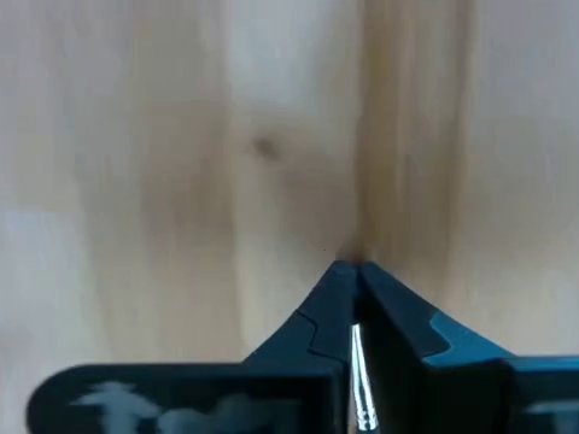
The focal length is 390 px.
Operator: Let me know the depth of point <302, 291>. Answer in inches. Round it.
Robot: 4 in
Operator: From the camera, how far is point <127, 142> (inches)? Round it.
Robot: 4 in
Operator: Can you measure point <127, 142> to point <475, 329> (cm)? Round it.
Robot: 10 cm
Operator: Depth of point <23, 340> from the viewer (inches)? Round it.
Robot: 5 in
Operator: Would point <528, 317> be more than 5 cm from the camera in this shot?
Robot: Yes
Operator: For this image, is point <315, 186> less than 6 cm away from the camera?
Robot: No
